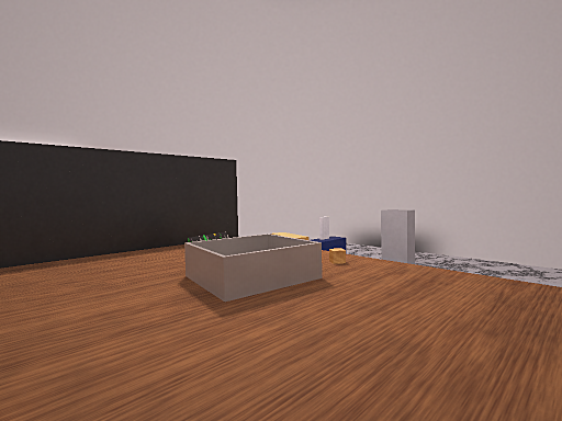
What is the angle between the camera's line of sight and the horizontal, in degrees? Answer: About 3 deg.
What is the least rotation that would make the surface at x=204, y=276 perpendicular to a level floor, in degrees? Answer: About 0 deg.
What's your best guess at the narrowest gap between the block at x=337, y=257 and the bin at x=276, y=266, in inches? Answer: About 4.3 inches.
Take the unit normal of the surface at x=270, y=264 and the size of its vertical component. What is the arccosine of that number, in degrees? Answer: About 90 deg.
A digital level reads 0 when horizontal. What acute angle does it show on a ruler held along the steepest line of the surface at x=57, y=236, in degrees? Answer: About 90 deg.
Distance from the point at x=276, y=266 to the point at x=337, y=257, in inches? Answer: About 9.7 inches.
